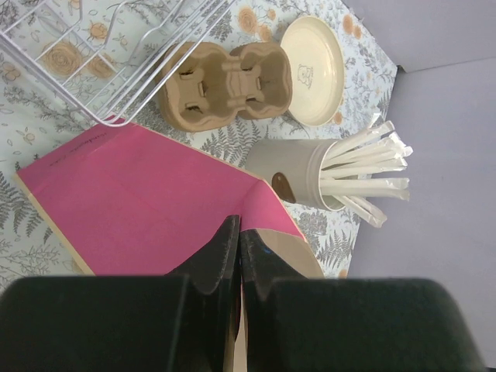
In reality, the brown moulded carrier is 0.10 meters wide.
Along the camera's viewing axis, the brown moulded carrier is 0.41 meters out.
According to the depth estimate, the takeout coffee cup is 0.45 meters from the camera.
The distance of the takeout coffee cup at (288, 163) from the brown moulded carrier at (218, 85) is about 0.15 meters.
